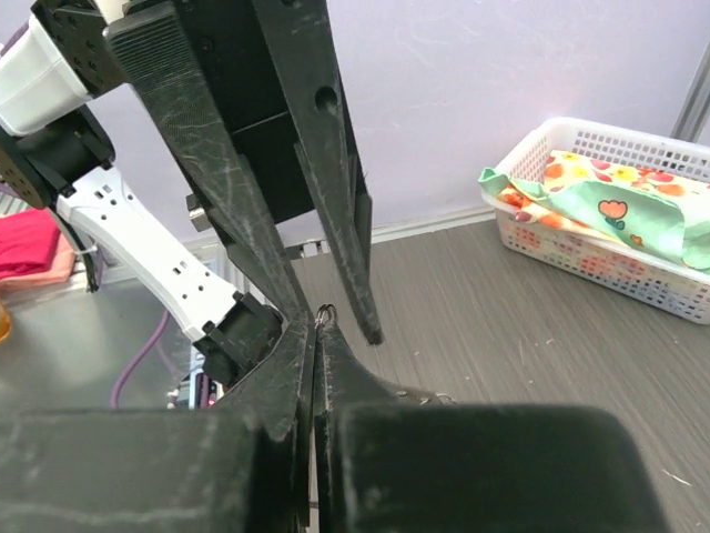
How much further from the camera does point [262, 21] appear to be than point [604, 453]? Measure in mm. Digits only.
108
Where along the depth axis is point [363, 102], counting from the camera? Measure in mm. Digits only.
705
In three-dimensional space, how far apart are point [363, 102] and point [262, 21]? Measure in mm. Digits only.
588
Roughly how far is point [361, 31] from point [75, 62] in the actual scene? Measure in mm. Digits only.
444
